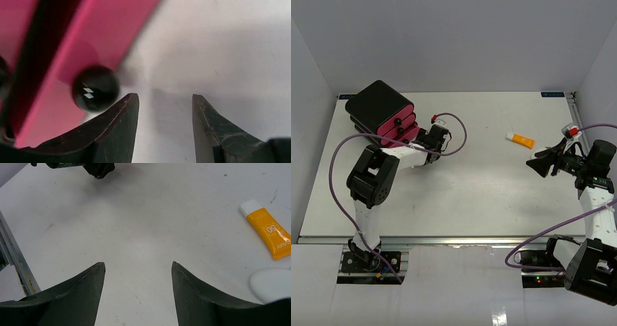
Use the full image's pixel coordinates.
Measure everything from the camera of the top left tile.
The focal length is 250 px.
- From this photo, how wide is the black drawer knob near x=95, y=89?
- 2.7 centimetres
